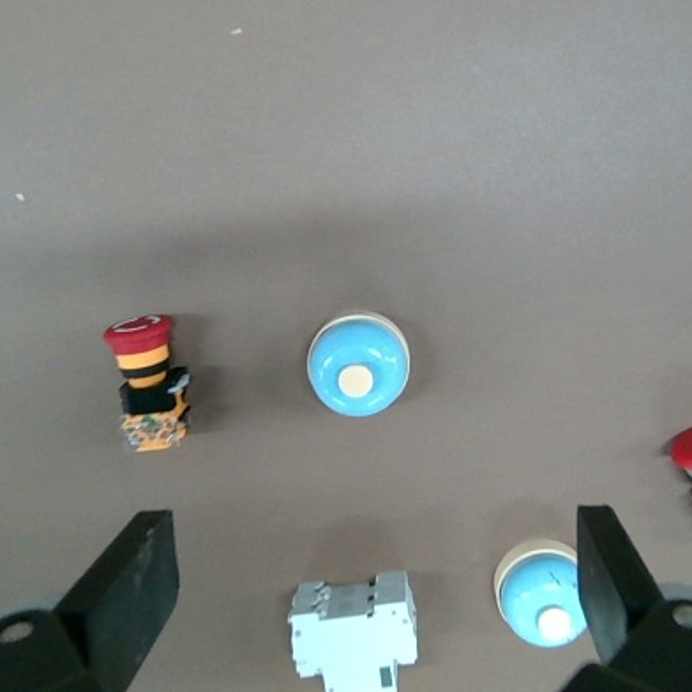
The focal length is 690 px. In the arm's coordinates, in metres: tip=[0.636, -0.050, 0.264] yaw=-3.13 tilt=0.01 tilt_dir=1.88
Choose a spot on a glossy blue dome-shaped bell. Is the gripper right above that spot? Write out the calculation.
Glossy blue dome-shaped bell: pixel (359, 352)
Spot straight below the gripper: (398, 313)
Error right in the image ≈ -0.022 m
Error up in the image ≈ -0.016 m
Image right, in the arm's axes = (cos(yaw), sin(yaw)) = (cos(-3.13), sin(-3.13)) = (-1.000, -0.012)
Image up, in the arm's axes = (-sin(yaw), cos(yaw)) = (0.012, -1.000)
Move = error right × image right + error up × image up = -0.022 × (-1.000, -0.012) + (-0.016) × (0.012, -1.000) = (0.022, 0.016) m
Goal = tip + move = (0.636, -0.050) + (0.022, 0.016) = (0.658, -0.034) m
Length of the move = √(0.022² + 0.016²) = 0.027 m
Lined up (within 0.02 m)? 0.027 ≥ 0.02, so no
